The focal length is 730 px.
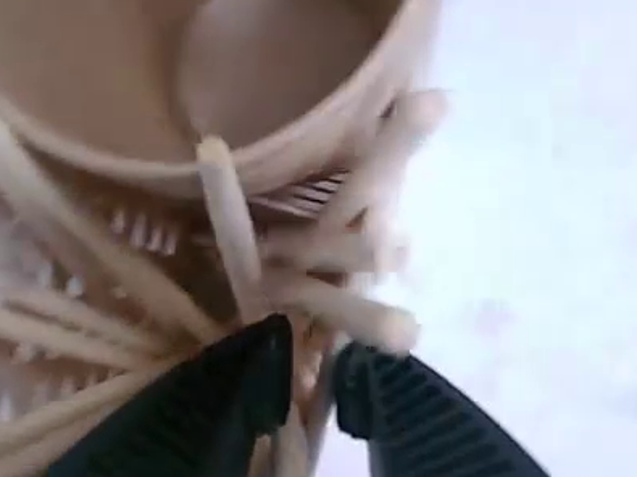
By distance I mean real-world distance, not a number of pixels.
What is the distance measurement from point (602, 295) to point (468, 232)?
0.163ft

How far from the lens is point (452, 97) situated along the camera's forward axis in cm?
25.0

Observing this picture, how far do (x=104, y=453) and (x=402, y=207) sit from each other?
0.170m

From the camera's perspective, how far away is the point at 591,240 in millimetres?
246

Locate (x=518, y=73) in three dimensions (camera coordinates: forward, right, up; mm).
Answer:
(248, 69, 57)

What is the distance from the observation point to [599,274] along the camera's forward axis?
0.246 m

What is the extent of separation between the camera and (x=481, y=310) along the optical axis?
248 millimetres

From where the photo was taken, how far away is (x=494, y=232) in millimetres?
248

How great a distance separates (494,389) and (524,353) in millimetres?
16

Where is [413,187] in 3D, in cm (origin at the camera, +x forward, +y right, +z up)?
(25.1, 3.3, 1.8)

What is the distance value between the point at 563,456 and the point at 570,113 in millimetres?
117

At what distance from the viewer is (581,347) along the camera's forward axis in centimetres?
24.6

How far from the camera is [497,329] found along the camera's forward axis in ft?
0.813

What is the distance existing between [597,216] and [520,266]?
0.103 feet

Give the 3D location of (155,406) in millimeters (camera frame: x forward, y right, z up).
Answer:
(106, -23, -24)

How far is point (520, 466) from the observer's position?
0.302 feet

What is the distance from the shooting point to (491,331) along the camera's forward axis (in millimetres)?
248

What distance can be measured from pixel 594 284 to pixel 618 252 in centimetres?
1.4
